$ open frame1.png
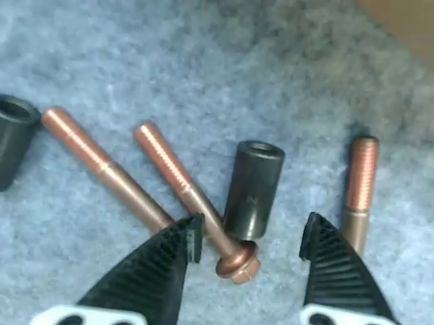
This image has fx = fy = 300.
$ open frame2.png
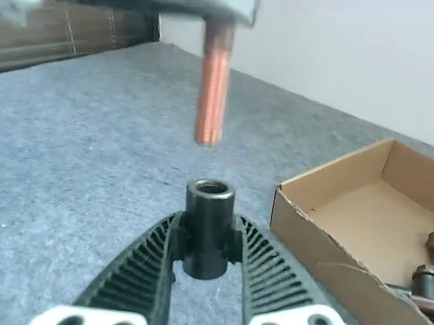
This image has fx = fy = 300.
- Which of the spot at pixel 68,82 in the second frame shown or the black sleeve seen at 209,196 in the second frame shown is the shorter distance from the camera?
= black sleeve seen at 209,196 in the second frame shown
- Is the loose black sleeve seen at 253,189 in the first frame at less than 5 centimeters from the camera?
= No.
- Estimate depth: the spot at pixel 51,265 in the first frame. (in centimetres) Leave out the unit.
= 14.1
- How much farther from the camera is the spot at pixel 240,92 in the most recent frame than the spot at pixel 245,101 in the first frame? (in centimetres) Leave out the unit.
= 39.5
